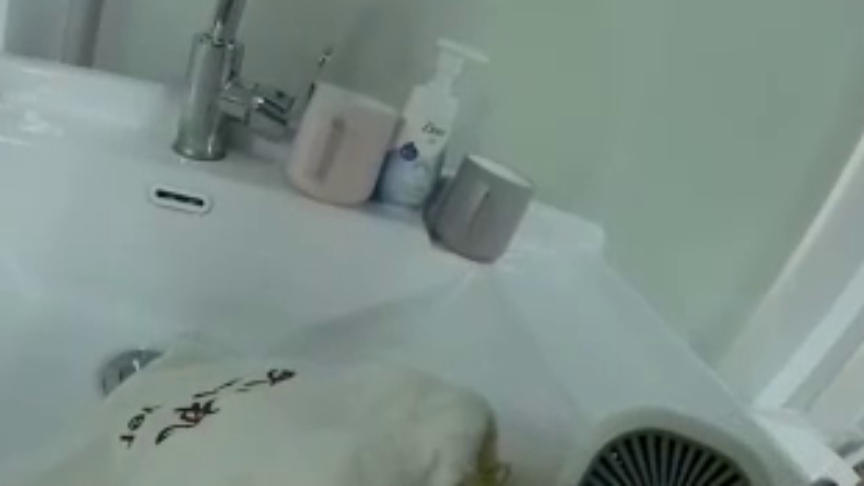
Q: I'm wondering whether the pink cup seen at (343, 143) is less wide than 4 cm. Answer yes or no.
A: No
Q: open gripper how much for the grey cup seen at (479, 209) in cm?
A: 9.2 cm
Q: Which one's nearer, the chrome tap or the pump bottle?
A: The chrome tap
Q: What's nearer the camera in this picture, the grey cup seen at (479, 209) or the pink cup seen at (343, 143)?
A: The pink cup
